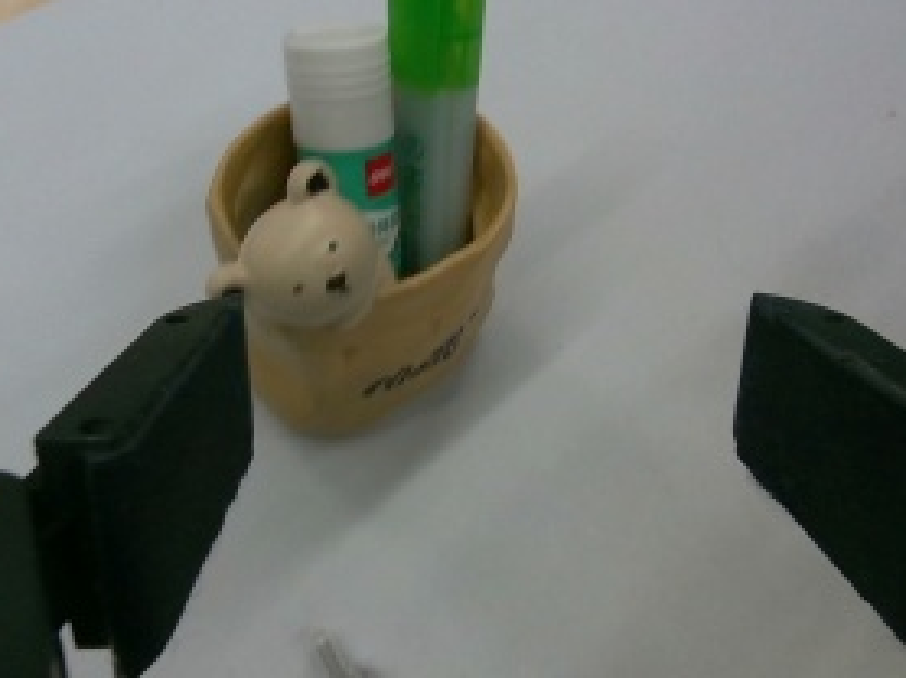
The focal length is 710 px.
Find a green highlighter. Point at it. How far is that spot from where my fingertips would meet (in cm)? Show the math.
Where the fingertips would meet: pixel (504, 327), depth ≈ 11.2 cm
Green highlighter: pixel (435, 76), depth ≈ 16.9 cm
Ahead = object depth − fingertip depth = 16.9 − 11.2 = 5.7 cm
Right of the fingertips ≈ -1.1 cm
Down from the fingertips ≈ -5.7 cm
Total distance = √(ahead² + right² + down²) = √(5.7² + (-1.1)² + (-5.7)²) = 8.1 cm
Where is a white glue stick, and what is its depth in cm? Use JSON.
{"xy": [347, 125], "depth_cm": 16.9}
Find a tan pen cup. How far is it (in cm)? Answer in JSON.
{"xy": [379, 324], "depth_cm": 16.6}
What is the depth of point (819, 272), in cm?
26.8
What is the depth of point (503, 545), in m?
0.209
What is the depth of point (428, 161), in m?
0.182
